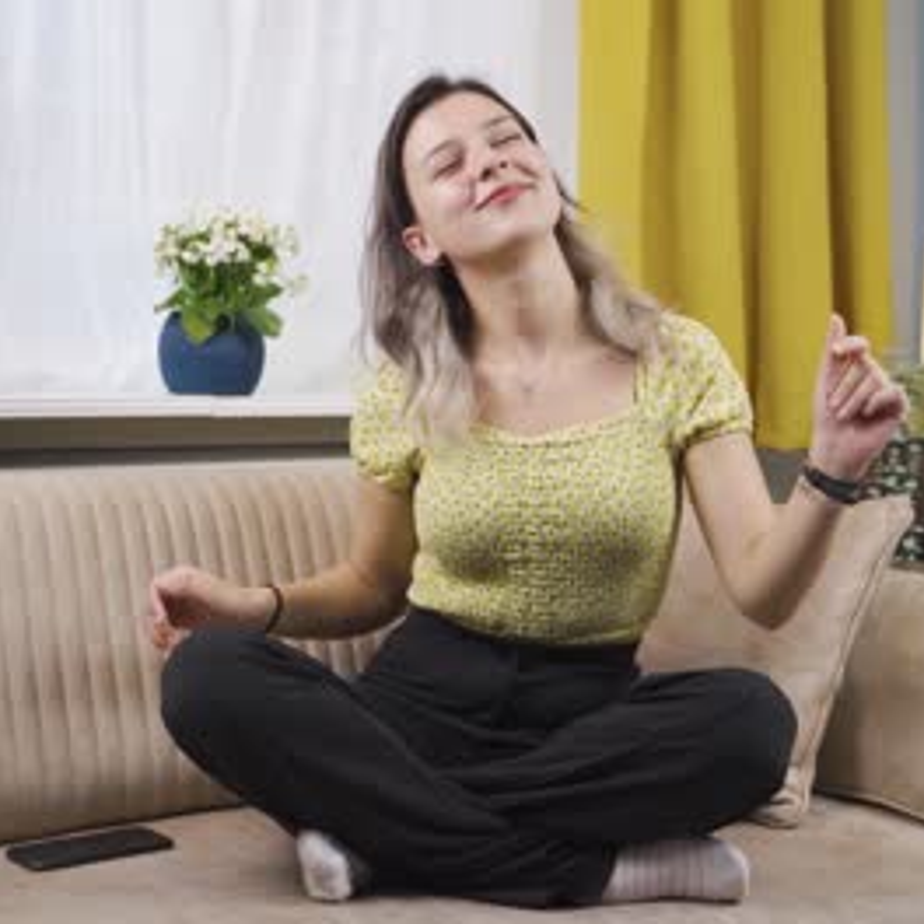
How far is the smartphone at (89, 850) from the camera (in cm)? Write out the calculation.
Opposite edges: (9, 861), (166, 835)
True span parallel to the image plane ≈ 15.5 cm
Span in pixels = √((166 − 9)² + (861 − 835)²) = 159 px
Focal length ≈ 1770 px
Distance = focal length × true span ÷ span in pixels = 1770 × 15.5 ÷ 159 = 172.5 cm
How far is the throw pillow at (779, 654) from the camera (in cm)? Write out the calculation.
Opposite edges: (891, 496), (775, 826)
True span parallel to the image plane ≈ 37.6 cm
Span in pixels = √((891 − 775)² + (826 − 496)²) = 350 px
Distance = focal length × true span ÷ span in pixels = 1770 × 37.6 ÷ 350 = 190.1 cm
